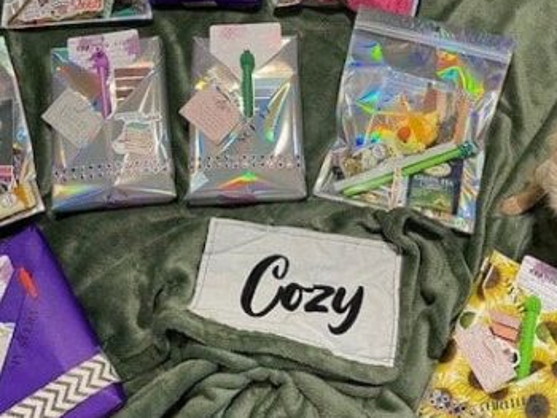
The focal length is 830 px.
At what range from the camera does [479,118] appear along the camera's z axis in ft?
4.25

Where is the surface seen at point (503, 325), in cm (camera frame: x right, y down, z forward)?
(33, 17, 121)

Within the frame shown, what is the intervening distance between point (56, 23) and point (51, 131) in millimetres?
186

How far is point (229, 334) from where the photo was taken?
122cm

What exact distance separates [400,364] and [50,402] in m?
0.50

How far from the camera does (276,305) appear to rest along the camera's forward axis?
1.25m

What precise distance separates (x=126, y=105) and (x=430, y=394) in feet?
2.09

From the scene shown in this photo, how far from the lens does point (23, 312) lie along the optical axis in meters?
1.22

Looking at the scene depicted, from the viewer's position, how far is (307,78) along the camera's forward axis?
4.49 ft

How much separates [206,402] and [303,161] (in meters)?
0.39

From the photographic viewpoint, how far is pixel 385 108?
4.28 feet

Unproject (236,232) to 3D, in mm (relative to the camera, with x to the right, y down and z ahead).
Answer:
(-64, 36, 1284)

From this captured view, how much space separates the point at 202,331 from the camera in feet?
4.01

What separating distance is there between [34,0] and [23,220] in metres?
0.36

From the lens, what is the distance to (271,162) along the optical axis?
4.23ft

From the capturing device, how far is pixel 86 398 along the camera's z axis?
46.7 inches

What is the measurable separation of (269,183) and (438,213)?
26 cm

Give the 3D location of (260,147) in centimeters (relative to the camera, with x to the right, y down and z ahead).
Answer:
(-3, -10, 129)
